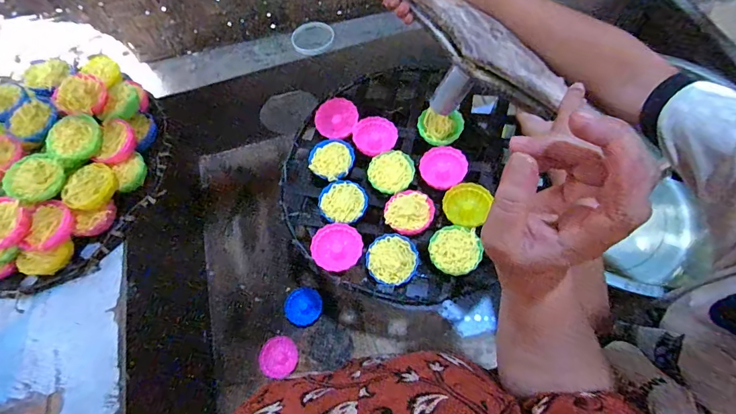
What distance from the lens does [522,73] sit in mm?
402

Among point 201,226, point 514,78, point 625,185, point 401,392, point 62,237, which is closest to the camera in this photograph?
point 625,185

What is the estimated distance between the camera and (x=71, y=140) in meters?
0.49

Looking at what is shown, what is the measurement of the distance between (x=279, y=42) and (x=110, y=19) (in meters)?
0.32

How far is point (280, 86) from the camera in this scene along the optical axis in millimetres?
790

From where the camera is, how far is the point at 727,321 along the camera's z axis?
0.34 m

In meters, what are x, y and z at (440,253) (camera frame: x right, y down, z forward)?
(0.086, 0.055, 0.472)

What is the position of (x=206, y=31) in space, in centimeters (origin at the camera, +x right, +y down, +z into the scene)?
(-33.2, -36.0, 82.5)

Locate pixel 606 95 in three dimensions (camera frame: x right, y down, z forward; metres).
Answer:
(0.230, -0.107, 0.386)

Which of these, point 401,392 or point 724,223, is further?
point 724,223

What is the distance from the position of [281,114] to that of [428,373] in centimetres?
62.3

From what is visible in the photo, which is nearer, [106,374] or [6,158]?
[106,374]

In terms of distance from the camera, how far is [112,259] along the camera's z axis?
0.50m

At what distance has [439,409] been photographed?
29.1cm

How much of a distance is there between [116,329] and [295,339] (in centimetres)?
28.3

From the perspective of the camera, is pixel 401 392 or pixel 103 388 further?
pixel 103 388

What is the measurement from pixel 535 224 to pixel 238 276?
2.027 feet

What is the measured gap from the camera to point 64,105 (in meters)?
0.51

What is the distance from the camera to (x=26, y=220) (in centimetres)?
45.6

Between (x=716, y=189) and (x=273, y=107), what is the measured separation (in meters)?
0.70

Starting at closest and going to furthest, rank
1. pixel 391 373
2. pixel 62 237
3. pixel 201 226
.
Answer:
pixel 391 373, pixel 62 237, pixel 201 226

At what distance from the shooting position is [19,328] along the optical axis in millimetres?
475

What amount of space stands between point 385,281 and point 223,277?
39.1 cm
